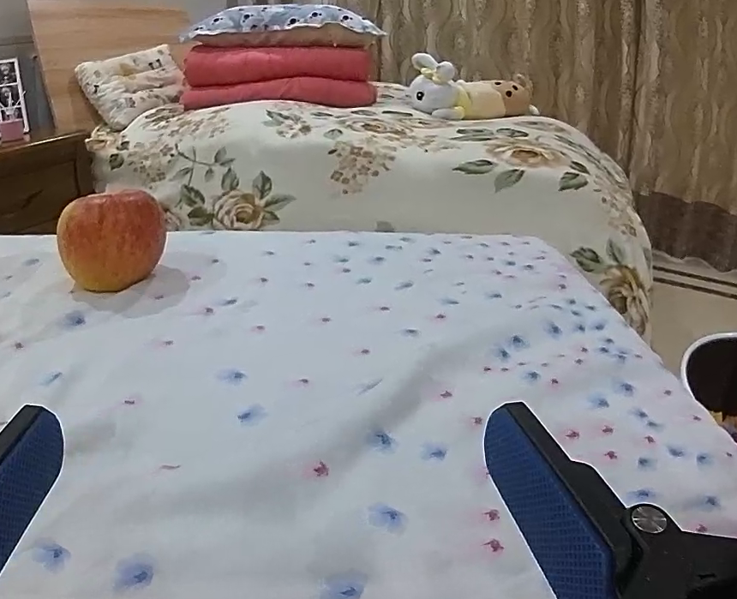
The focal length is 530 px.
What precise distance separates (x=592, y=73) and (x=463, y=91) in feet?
2.551

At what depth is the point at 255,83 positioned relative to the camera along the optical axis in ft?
4.501

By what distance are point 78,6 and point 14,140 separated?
24.26 inches

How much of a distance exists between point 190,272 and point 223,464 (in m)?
0.234

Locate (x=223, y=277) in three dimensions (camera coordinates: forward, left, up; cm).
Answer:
(42.1, 11.8, 1.8)

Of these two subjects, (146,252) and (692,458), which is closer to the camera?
(692,458)

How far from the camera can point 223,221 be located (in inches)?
47.75

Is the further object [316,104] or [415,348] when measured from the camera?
[316,104]

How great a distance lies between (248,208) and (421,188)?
41.2 cm

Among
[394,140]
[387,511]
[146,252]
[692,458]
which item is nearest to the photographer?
[387,511]

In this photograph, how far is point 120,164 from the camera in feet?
4.221

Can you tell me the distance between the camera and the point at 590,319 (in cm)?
37.8

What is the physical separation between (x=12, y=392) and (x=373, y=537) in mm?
217

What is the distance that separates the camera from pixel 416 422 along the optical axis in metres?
0.272

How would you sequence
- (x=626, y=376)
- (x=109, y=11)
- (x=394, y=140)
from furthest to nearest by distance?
(x=109, y=11) → (x=394, y=140) → (x=626, y=376)

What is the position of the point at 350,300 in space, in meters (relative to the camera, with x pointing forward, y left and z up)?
(0.397, 0.013, -0.001)

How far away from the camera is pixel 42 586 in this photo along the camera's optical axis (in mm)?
151

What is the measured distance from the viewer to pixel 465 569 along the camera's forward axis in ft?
0.608

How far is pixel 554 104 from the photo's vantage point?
1923mm

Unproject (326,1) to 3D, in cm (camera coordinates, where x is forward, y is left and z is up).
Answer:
(205.9, 13.9, 130.1)

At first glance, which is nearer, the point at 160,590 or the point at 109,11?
the point at 160,590

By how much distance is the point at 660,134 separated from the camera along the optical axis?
1.768m

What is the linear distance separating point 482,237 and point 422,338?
22.0 cm
